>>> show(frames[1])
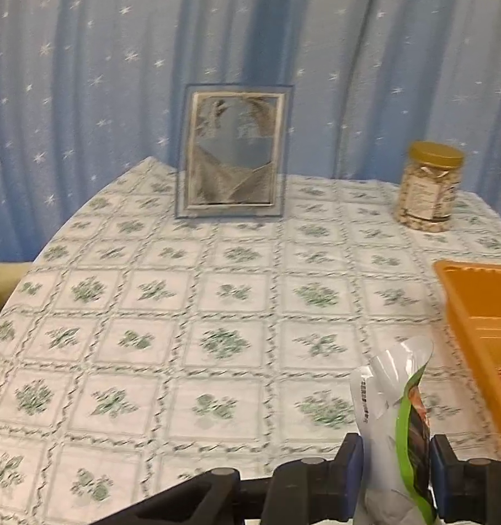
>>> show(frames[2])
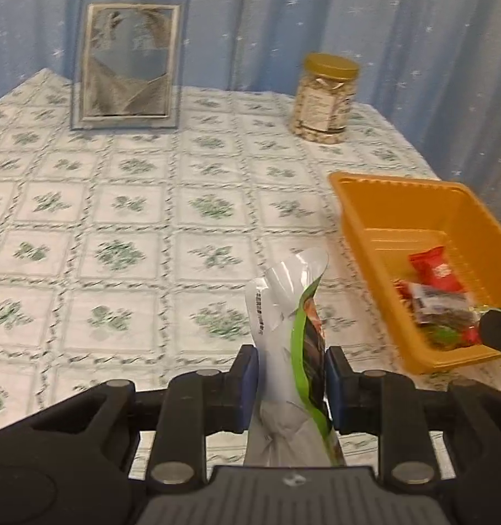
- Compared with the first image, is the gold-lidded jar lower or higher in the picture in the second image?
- Higher
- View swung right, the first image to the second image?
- Yes
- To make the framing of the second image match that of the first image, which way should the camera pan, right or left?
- Left
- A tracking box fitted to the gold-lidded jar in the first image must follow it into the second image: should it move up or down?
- Up
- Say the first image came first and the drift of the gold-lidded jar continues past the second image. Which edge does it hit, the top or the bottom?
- The top
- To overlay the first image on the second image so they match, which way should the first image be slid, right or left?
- Left
